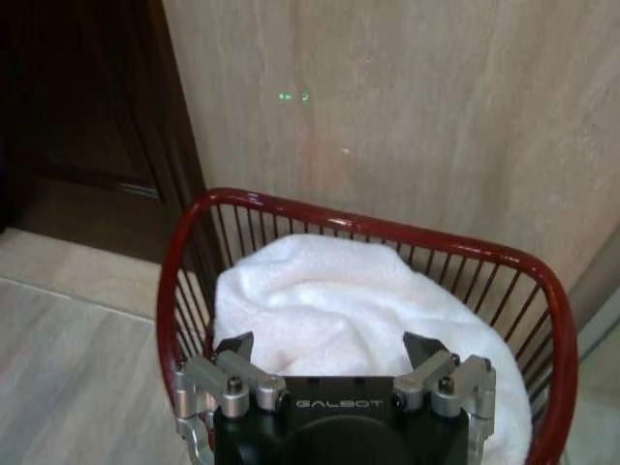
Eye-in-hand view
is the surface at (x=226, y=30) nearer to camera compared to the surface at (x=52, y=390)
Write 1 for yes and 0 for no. 1
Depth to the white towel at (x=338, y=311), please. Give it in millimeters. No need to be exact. Maybe 341 mm.
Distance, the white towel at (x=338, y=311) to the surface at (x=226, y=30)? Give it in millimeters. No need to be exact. Best guess: 259 mm.
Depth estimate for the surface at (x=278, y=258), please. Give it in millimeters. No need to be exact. About 401 mm.
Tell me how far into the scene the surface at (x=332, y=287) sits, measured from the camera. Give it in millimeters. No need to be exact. The depth is 356 mm.
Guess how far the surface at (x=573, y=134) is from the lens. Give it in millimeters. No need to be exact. Around 320 mm.
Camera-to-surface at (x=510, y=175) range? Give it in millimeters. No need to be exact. Close to 360 mm.
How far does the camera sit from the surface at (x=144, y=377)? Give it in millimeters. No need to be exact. 684 mm or so.
